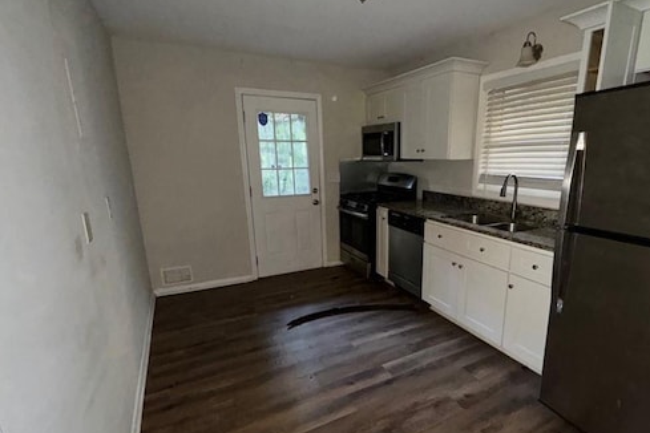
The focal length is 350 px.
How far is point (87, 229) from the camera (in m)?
1.466
